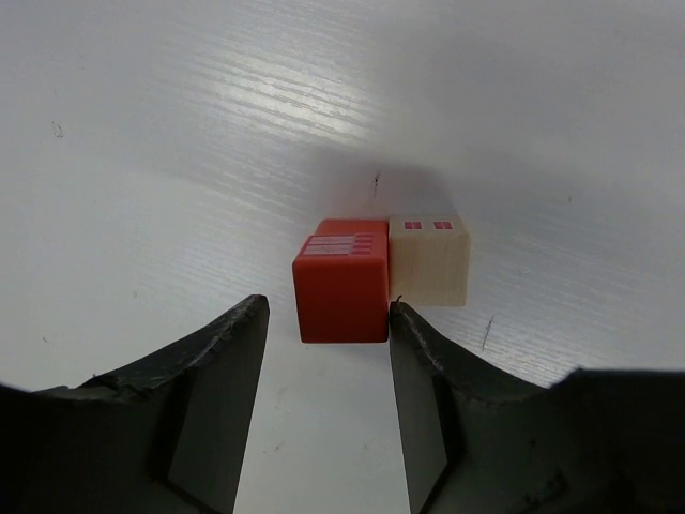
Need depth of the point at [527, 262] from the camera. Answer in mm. 185 mm
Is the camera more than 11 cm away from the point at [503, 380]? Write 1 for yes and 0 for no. 0
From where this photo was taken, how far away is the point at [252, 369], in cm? 13.0 cm
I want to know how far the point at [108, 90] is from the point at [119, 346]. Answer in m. 0.129 m
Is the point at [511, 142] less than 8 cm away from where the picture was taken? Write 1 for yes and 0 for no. 0
